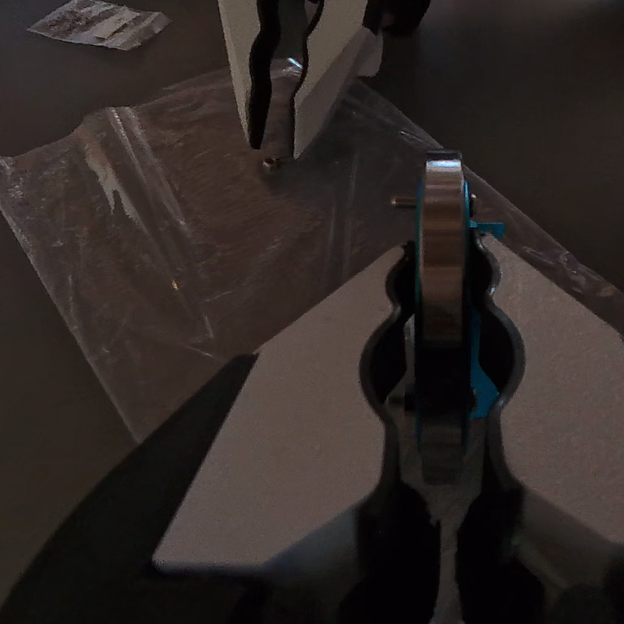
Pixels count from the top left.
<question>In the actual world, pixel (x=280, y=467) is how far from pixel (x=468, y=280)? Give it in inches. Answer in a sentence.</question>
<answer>The direct distance between pixel (x=280, y=467) and pixel (x=468, y=280) works out to 2.6 in.</answer>
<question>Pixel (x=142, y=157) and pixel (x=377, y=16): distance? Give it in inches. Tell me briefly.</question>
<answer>The estimated distance from pixel (x=377, y=16) to pixel (x=142, y=157) is 5.0 in.</answer>
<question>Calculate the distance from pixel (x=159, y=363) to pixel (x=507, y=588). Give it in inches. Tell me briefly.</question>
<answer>The straight-line distance between pixel (x=159, y=363) and pixel (x=507, y=588) is 5.6 in.</answer>
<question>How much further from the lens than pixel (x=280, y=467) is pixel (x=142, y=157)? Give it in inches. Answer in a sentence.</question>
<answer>The additional distance from the camera to pixel (x=142, y=157), beyond pixel (x=280, y=467), is 8.1 in.</answer>
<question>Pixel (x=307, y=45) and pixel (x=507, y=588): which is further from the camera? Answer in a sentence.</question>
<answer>Out of pixel (x=307, y=45) and pixel (x=507, y=588), the one further from the camera is pixel (x=307, y=45).</answer>
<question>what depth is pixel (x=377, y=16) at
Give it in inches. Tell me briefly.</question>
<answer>By my estimate, pixel (x=377, y=16) is 8.9 in from the camera.</answer>
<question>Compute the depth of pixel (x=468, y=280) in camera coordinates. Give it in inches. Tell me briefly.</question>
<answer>The range from the camera to pixel (x=468, y=280) is 4.9 in.</answer>
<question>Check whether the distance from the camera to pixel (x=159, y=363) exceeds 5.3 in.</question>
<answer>yes</answer>
